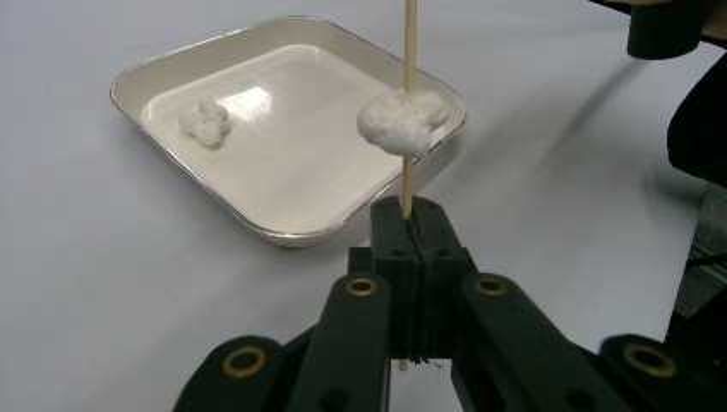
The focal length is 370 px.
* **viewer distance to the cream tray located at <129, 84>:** 0.193 m
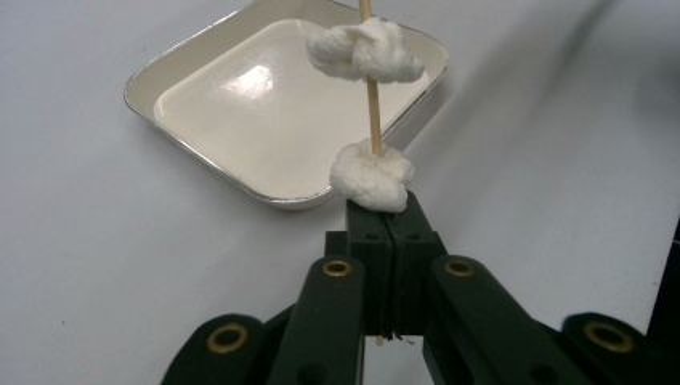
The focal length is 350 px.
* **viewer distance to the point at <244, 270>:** 0.151 m
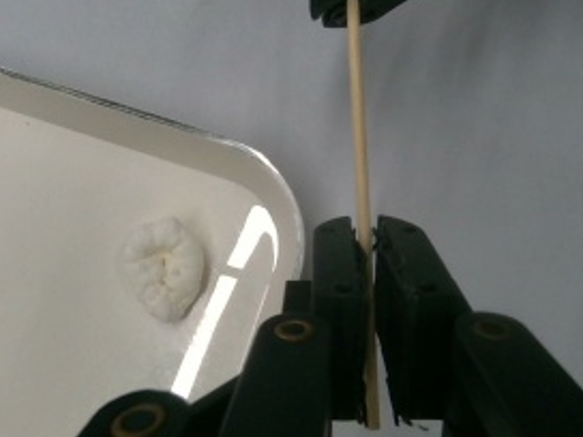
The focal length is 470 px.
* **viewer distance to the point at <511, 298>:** 0.133 m
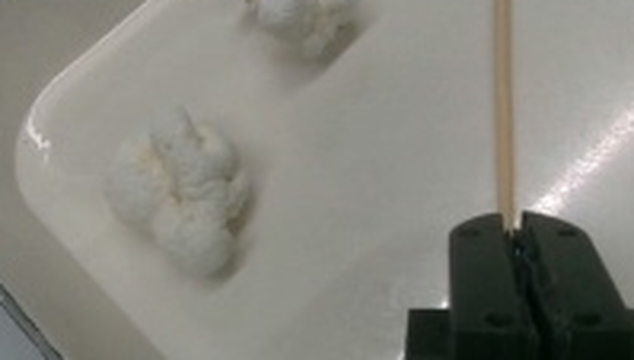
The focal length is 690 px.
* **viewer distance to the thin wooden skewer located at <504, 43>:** 0.131 m
